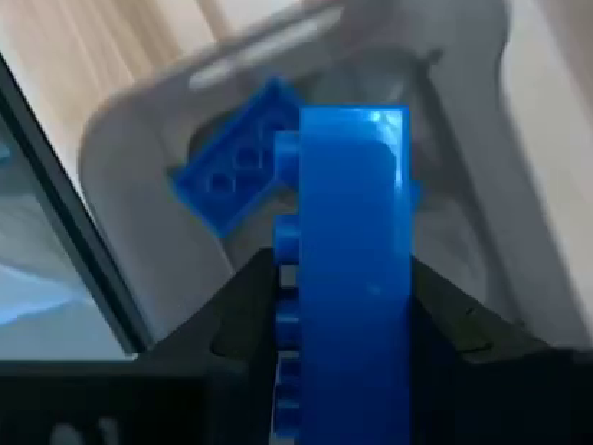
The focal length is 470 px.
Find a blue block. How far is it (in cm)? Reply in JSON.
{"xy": [223, 183], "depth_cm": 20.1}
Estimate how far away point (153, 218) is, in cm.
23.3
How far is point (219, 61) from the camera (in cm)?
21.7
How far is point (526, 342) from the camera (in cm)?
6.3
